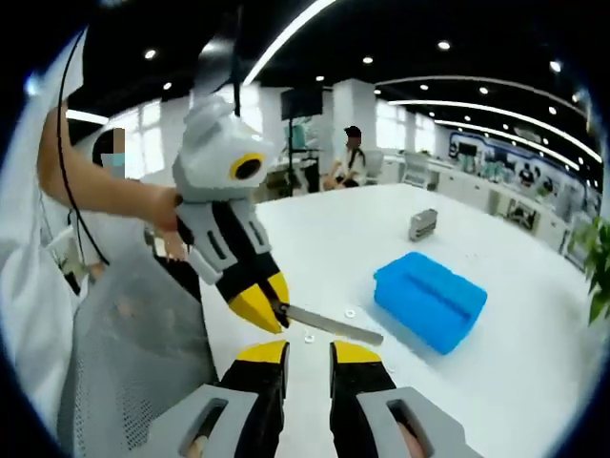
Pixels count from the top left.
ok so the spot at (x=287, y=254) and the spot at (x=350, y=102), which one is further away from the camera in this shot spot at (x=350, y=102)
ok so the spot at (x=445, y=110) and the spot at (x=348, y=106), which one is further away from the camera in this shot spot at (x=445, y=110)
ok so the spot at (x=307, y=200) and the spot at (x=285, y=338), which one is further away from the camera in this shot spot at (x=307, y=200)
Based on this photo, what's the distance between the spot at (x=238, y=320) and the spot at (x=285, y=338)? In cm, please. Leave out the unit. 8.1
